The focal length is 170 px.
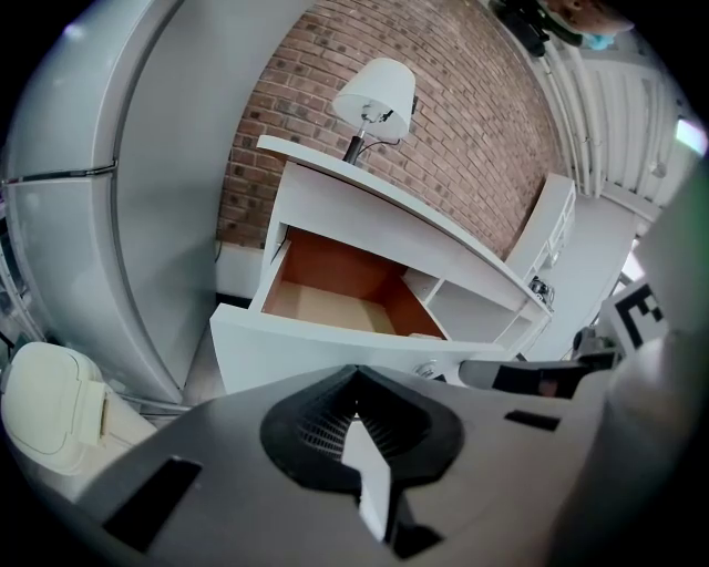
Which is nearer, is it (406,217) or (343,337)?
(343,337)

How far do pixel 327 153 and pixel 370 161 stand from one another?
7.71 inches

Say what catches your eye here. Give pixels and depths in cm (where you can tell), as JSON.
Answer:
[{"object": "white-shaded lamp", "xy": [377, 92]}, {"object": "open drawer", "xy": [331, 294], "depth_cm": 39.0}, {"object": "rough red brick wall", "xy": [465, 145], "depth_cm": 68.9}]

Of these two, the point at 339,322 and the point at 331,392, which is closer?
the point at 331,392

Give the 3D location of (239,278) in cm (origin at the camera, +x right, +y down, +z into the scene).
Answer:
(-57.9, -1.9, 74.2)

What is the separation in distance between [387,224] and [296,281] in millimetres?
236

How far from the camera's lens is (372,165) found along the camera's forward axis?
66.9 centimetres

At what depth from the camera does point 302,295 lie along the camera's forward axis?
34.1cm

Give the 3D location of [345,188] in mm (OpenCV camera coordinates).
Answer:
(-13, -122, 200)

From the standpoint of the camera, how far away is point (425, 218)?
20.2 centimetres

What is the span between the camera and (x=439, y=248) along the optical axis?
0.901 ft

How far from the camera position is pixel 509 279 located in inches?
15.34

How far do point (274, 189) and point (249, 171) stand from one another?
130 millimetres

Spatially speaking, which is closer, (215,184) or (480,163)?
(215,184)

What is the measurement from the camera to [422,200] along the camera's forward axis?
0.83m

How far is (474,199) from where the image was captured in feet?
2.99

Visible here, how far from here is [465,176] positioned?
31.54 inches

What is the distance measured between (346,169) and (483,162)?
123.0 cm
